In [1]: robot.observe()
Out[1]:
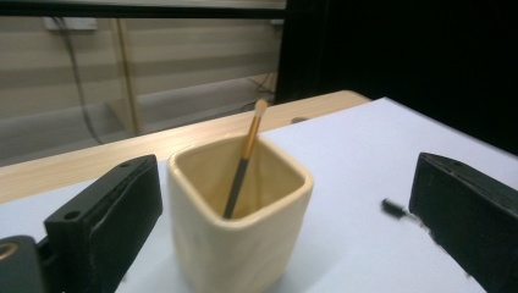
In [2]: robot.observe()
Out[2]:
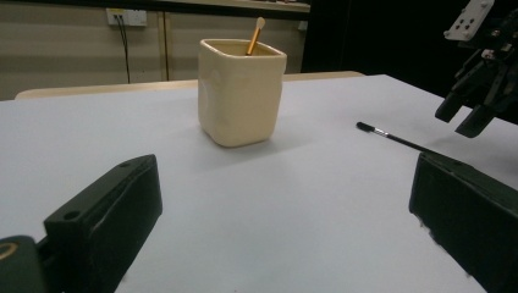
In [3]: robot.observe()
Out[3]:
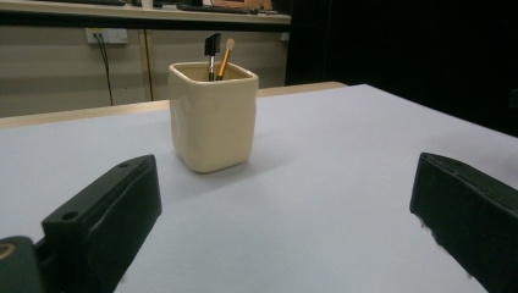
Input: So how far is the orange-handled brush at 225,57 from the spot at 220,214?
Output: roughly 0.19 meters
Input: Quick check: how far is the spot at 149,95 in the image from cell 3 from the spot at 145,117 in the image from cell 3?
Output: roughly 1.18 meters
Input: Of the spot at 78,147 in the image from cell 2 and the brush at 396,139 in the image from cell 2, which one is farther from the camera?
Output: the brush at 396,139 in the image from cell 2
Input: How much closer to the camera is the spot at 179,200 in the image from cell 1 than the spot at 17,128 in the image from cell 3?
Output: 0.18 meters
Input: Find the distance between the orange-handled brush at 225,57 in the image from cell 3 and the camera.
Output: roughly 0.32 meters
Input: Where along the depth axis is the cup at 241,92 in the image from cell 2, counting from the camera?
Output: roughly 0.28 meters
